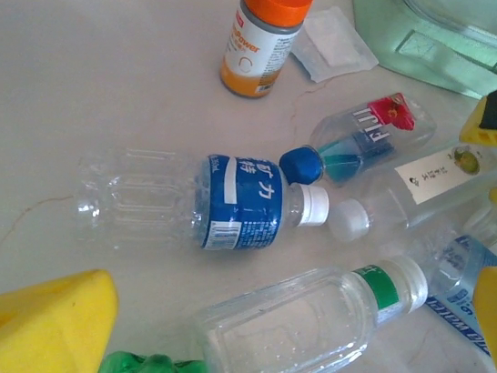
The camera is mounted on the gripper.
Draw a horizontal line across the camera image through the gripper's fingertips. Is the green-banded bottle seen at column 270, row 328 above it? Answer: No.
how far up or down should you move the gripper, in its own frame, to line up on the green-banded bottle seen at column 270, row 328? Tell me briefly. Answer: Estimate: 9.7 cm down.
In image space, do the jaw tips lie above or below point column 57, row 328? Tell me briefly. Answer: In the photo, the jaw tips are above point column 57, row 328.
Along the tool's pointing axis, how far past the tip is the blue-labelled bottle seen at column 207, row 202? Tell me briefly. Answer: Approximately 10.9 cm.
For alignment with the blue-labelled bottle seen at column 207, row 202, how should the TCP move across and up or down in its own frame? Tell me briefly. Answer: You'd move 5.0 cm to the left and 4.6 cm down.
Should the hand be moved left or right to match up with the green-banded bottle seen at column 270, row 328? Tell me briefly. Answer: Confirmed: left.
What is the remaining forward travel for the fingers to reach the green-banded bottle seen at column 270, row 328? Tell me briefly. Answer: 6.4 cm along the approach axis.
